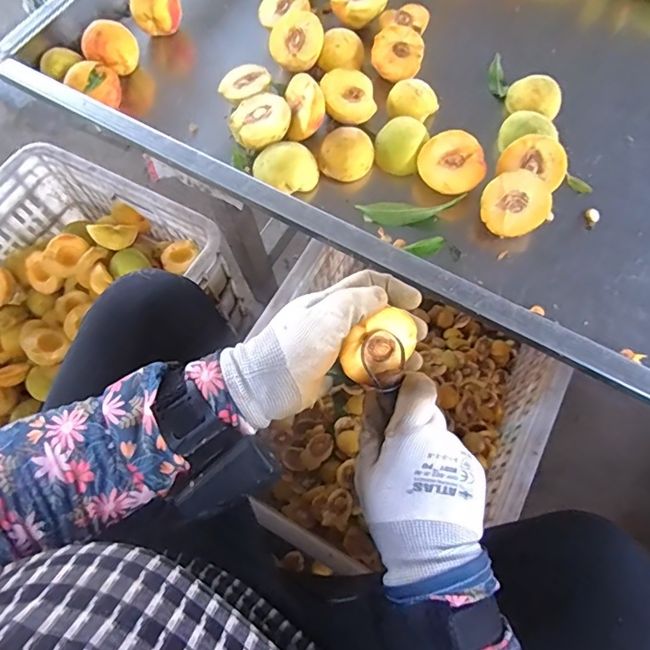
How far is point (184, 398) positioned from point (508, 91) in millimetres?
484

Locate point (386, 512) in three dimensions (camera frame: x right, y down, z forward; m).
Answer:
(0.041, 0.124, 0.307)

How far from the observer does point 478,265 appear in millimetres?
456

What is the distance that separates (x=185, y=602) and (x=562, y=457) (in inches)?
29.28

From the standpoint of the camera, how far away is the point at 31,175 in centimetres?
70.6

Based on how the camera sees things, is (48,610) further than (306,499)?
No

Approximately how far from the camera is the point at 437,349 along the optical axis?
73.7cm

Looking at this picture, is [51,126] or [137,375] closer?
[137,375]

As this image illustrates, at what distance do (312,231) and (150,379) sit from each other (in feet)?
0.652

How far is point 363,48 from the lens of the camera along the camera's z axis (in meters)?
0.550

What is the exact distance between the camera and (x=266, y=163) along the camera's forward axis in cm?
47.7

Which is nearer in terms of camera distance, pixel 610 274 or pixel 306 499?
pixel 610 274

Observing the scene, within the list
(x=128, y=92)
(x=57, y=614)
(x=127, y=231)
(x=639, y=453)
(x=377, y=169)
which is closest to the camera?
(x=57, y=614)

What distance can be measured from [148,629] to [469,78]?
59.0cm

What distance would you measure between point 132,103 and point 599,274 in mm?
566

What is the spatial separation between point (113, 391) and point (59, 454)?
4.9 centimetres

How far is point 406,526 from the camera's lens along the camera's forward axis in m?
0.302

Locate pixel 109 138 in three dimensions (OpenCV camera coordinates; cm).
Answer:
(-48.9, -42.4, 105.9)

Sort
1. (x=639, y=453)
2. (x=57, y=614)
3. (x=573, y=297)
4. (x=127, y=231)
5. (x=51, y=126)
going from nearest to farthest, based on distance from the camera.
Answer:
(x=57, y=614), (x=573, y=297), (x=127, y=231), (x=639, y=453), (x=51, y=126)

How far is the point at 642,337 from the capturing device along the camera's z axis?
0.419 m

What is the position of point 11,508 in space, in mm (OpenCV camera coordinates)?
(-193, 113, 287)

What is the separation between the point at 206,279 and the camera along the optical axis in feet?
2.126

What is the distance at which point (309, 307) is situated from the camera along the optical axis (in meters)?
0.313
